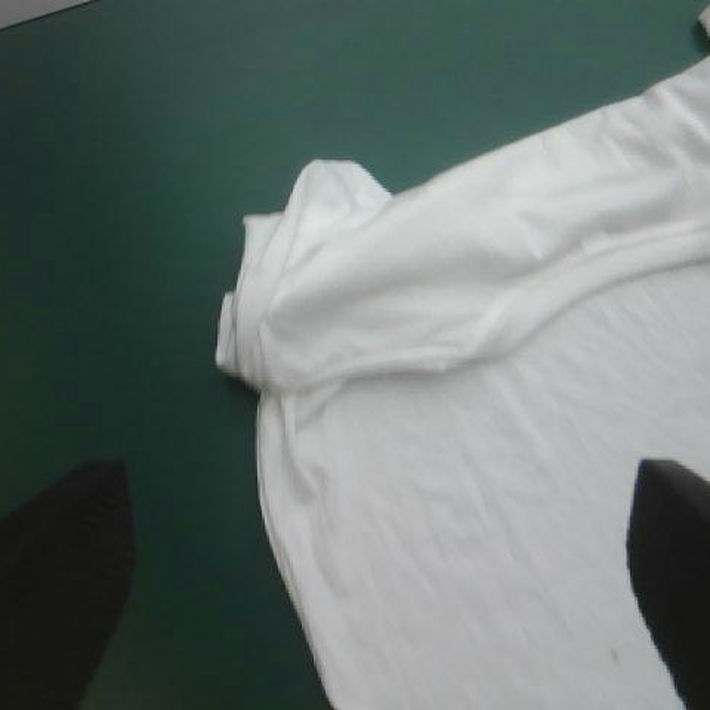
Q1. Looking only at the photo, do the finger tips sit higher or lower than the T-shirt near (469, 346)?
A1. Lower

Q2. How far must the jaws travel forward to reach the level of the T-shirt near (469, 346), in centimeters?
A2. Roughly 24.4 centimeters

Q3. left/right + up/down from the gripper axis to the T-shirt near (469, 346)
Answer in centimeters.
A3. Right 4.6 centimeters, then down 7.4 centimeters

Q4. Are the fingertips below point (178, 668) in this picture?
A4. No

